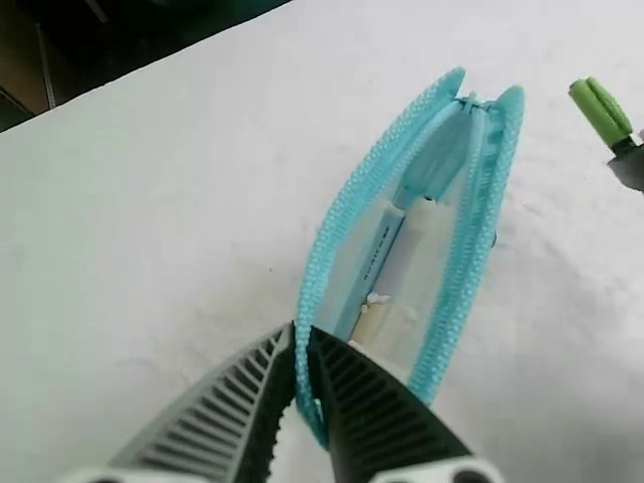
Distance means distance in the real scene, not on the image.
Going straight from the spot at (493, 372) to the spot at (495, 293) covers 47 millimetres.
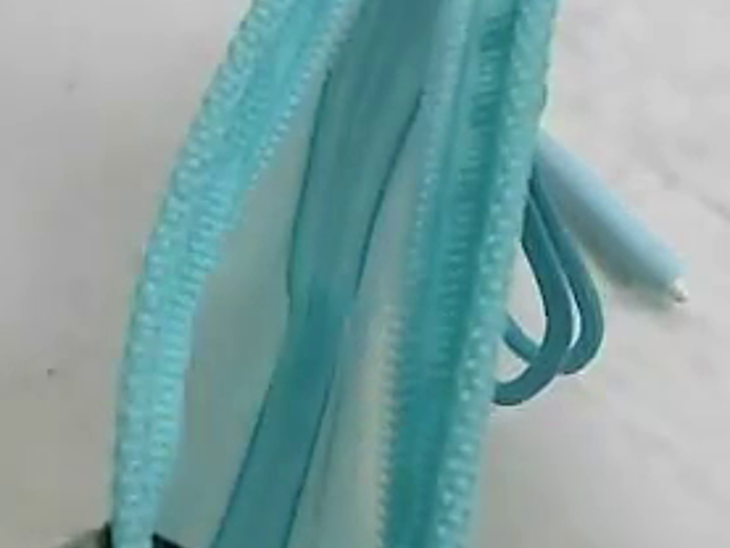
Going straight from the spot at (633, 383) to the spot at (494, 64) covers 178 millimetres.
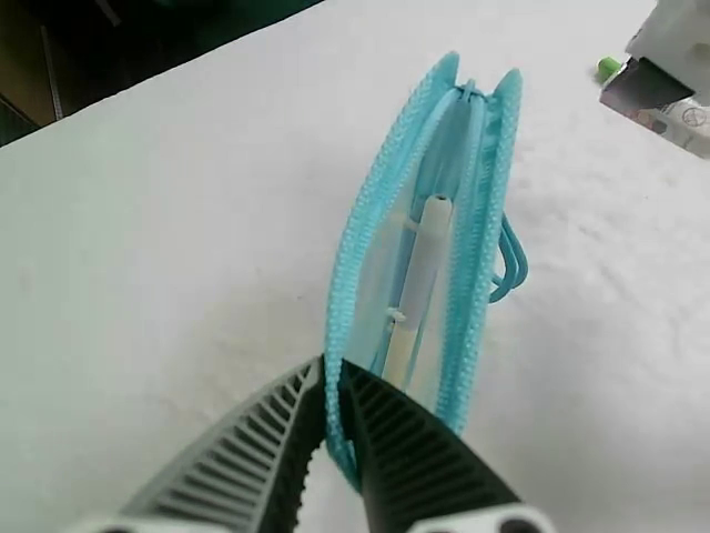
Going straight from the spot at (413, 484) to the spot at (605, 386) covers 222 millimetres.
